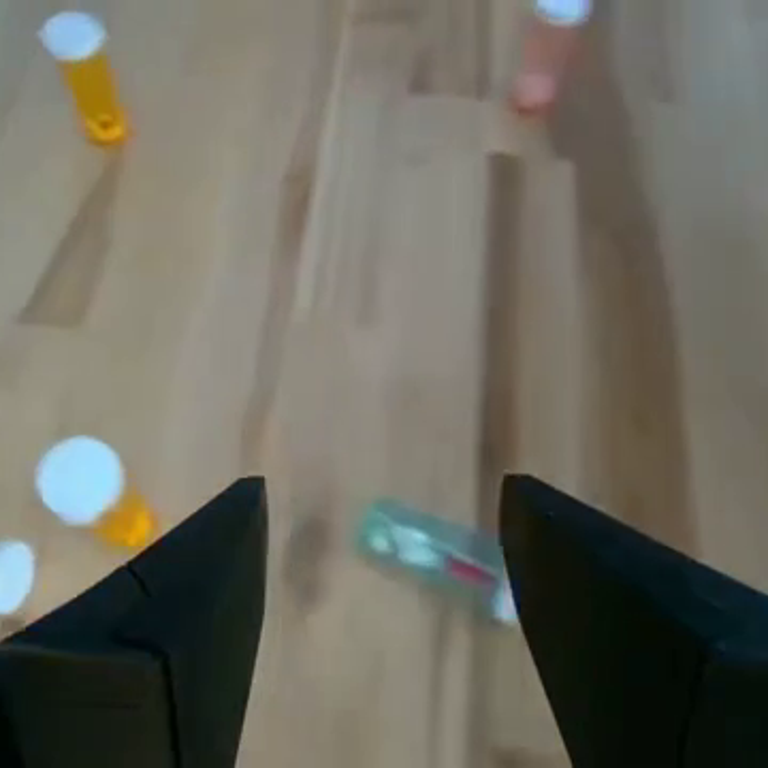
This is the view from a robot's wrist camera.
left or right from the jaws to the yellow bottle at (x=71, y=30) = left
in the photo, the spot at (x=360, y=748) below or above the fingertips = below
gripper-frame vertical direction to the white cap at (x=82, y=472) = down
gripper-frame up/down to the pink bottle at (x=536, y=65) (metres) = 0.085 up
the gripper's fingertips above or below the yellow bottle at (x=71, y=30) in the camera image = below
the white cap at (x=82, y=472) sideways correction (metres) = 0.091 left
